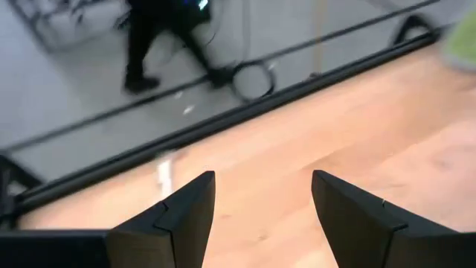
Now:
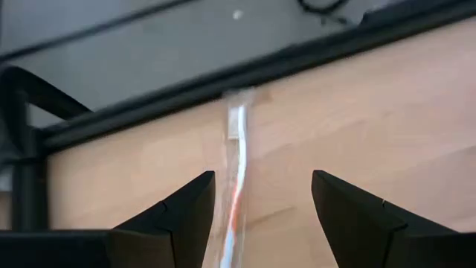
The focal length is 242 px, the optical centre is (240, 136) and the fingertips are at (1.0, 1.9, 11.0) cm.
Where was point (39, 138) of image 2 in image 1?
[15, 201]
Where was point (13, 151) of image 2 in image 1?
out of view
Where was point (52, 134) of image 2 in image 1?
[25, 197]
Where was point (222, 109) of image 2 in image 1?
[152, 167]
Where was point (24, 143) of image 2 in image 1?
[5, 204]
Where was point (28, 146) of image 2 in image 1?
[8, 206]
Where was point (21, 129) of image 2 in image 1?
[3, 195]
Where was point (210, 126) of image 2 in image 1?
[144, 180]
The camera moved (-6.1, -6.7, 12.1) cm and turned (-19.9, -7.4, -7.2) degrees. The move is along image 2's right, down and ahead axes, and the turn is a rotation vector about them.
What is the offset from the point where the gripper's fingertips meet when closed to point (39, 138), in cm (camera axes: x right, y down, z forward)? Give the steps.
Match in image 1: (15, 201)
Lens distortion: small
Without the rotation = (15, 201) rotated by (19.9, 7.4, 7.2) degrees = (69, 90)
Disparity in y = 90 - 138 = -48 px
Pixels from centre = 90 - 136 = -46 px
Depth = (focal length · move down - pixels from centre · move ahead) / disparity = (242 · (-6.7) - (-46) · 12.1) / (-48) = (-1621.4 - (-556.6)) / (-48) = -1064.8 / (-48) = 22.2 cm
Right of the camera ≈ -18.8 cm
Down from the camera ≈ 0.2 cm
Offset = (right, down, depth) - fingertips = (-18.8, 0.2, 22.2) - (1.0, 1.9, 11.0) = (-19.8, -1.7, 11.2) cm
Would the fingertips close on that exact spot? no
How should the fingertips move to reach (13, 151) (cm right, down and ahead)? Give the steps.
Match in image 1: out of view, so can't triangulate
Depth ≈ 21.3 cm
Right of the camera ≈ -20.3 cm
Down from the camera ≈ 1.3 cm
Offset = (right, down, depth) - fingertips = (-20.3, 1.3, 21.3) - (1.0, 1.9, 11.0) = (-21.3, -0.6, 10.3) cm
Would the fingertips close on that exact spot? no
